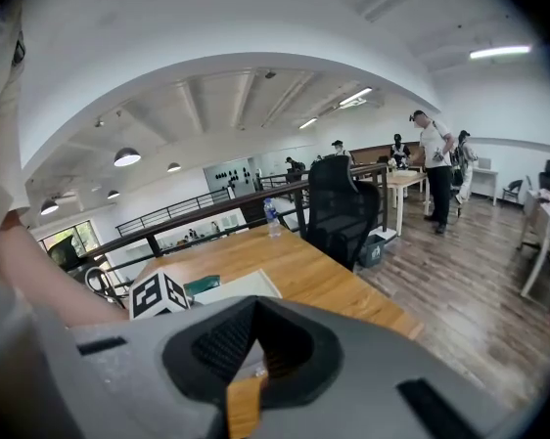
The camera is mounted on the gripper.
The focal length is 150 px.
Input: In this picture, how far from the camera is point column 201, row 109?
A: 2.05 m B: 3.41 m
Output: B
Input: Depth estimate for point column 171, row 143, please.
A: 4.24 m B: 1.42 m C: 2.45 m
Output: A
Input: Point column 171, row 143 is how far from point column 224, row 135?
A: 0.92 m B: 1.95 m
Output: B
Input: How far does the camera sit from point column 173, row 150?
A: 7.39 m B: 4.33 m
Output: B
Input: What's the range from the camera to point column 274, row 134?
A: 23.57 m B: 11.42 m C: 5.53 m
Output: C
